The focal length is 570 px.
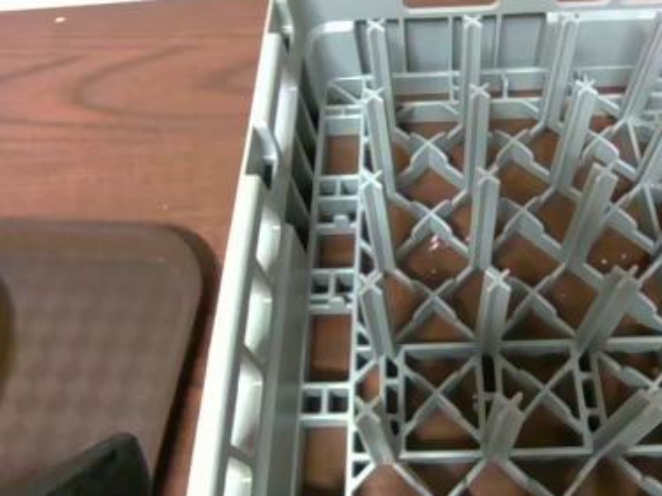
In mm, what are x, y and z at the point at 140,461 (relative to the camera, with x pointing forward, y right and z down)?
(99, -31, 35)

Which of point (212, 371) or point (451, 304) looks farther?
point (451, 304)

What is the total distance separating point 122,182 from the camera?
0.412 m

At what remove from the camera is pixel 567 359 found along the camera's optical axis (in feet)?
0.923

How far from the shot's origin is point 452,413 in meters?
0.276

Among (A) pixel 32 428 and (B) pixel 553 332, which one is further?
(A) pixel 32 428

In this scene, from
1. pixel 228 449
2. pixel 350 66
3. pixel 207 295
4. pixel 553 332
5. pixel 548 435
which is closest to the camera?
pixel 228 449

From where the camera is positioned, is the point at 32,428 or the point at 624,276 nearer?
the point at 624,276

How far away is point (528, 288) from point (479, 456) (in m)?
0.093

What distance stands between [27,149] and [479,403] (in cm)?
36.1

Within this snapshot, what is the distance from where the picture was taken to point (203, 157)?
41.2cm

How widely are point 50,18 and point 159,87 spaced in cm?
14.1

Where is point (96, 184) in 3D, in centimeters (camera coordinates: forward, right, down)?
(41.5, -15.5, -4.2)

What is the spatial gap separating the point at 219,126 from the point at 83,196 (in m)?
0.101

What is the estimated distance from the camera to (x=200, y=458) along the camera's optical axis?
7.95 inches

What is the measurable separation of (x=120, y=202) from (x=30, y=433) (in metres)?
0.151

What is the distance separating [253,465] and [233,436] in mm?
21

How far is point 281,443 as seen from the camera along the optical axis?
0.865ft

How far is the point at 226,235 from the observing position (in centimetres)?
37.3

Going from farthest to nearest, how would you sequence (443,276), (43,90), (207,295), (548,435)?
(43,90)
(207,295)
(443,276)
(548,435)

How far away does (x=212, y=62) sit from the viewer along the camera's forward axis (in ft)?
1.514

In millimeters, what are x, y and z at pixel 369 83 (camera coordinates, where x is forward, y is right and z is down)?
(404, 29, -114)

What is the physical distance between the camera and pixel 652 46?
13.24 inches
